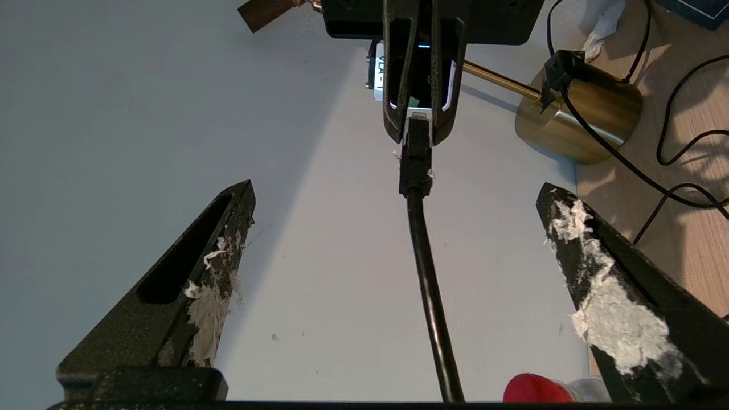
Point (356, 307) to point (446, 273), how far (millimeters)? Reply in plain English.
The vector from point (356, 307) to point (446, 273) has a length of 107 mm.
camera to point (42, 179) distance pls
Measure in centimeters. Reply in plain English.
From where the picture was taken, point (42, 179) is about 33.4 cm away.
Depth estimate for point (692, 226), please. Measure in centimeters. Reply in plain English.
The camera sees point (692, 226) at a depth of 33.2 cm.
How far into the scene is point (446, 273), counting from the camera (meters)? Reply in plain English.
The distance from the camera to point (446, 273) is 0.391 m.
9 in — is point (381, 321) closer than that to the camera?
No.
